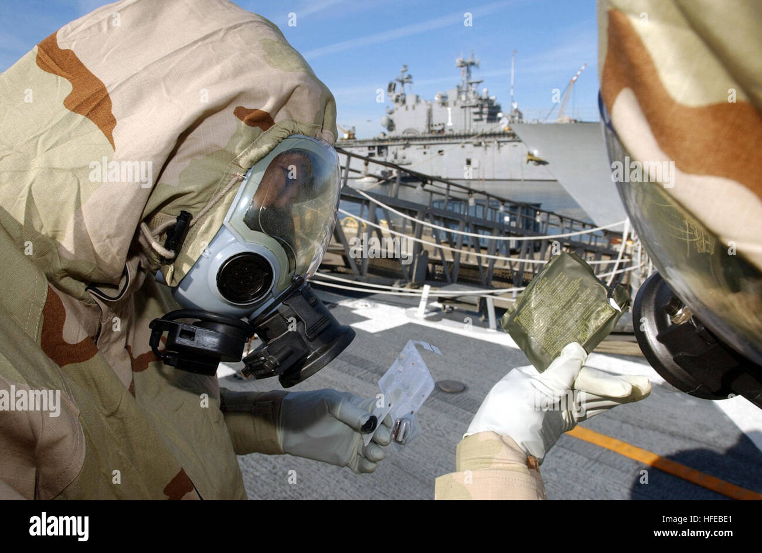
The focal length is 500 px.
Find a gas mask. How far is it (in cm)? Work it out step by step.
Location: (262, 274)
Edges: (214, 373), (317, 139)
Size in the image = √((317 - 214)² + (373 - 139)²) = 256 px
Real size ≈ 24.0 cm
Distance = focal length × real size / size in the image = 500 × 24.0 / 256 = 46.9 cm
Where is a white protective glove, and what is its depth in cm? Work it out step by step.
Location: (553, 400)
Edges: (469, 426), (647, 377)
Size in the image = √((647 - 469)² + (426 - 377)²) = 185 px
Real size ≈ 18.5 cm
Distance = focal length × real size / size in the image = 500 × 18.5 / 185 = 50.0 cm
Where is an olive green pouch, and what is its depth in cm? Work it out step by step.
Location: (563, 309)
Edges: (512, 337), (622, 285)
Size in the image = √((622 - 512)² + (337 - 285)²) = 122 px
Real size ≈ 12.4 cm
Distance = focal length × real size / size in the image = 500 × 12.4 / 122 = 50.8 cm
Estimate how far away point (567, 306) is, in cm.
51.3
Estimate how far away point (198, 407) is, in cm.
51.2
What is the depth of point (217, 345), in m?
0.462
